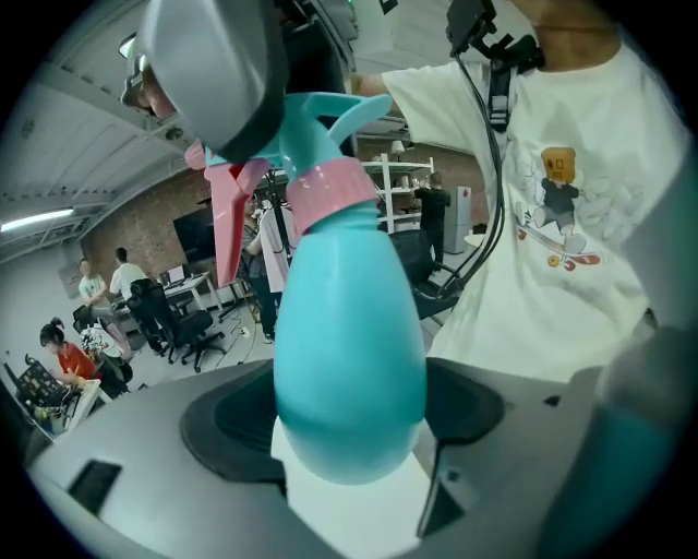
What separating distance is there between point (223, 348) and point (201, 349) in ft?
1.248

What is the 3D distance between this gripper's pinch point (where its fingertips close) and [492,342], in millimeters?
228

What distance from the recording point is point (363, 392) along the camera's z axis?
49 millimetres

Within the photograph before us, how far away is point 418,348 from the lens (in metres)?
0.063

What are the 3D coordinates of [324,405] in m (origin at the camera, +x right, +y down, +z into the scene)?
(-0.008, 0.045, 0.050)

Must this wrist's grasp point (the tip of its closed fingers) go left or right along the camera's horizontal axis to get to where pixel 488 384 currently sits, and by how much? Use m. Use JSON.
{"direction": "right", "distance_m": 0.041}

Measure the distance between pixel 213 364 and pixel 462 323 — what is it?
239.6cm

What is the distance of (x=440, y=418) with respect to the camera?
0.181ft

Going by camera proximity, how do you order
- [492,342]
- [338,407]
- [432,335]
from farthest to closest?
[432,335] → [492,342] → [338,407]

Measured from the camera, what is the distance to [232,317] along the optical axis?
237.4cm

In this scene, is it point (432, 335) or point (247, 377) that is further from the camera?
point (432, 335)

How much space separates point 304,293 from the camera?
5.7cm

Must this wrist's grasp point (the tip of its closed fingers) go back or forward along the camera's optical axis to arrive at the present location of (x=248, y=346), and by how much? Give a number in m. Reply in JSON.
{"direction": "forward", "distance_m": 1.685}

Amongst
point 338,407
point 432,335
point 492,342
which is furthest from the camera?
point 432,335

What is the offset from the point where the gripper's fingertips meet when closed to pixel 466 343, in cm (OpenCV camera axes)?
(20.2, 6.1, 13.5)

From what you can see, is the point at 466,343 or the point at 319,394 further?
the point at 466,343

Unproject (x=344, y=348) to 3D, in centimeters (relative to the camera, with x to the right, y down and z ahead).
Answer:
(-0.1, 2.3, 5.2)

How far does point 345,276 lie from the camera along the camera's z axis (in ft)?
0.178

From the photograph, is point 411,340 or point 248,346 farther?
point 248,346

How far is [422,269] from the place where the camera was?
167.0 cm

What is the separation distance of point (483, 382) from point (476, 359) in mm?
254

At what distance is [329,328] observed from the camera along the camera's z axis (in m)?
0.054

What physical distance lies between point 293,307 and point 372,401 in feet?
0.144

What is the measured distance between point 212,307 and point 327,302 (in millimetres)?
3578

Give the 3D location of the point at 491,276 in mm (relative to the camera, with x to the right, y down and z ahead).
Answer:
(228, -4, 213)

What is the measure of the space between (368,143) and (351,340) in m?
3.717

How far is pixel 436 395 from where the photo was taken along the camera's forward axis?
0.058m
